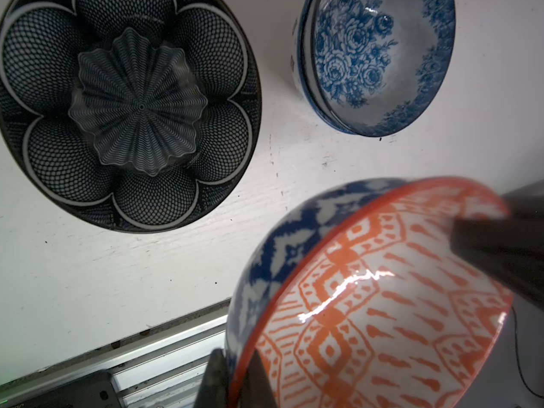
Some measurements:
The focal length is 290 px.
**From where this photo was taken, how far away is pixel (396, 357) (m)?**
0.146 metres

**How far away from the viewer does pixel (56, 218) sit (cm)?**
21.1 centimetres

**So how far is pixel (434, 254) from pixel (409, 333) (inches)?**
1.6 inches

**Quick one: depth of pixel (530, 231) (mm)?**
100 millimetres

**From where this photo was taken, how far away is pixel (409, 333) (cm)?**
14.7 centimetres

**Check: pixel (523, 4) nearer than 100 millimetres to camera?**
No

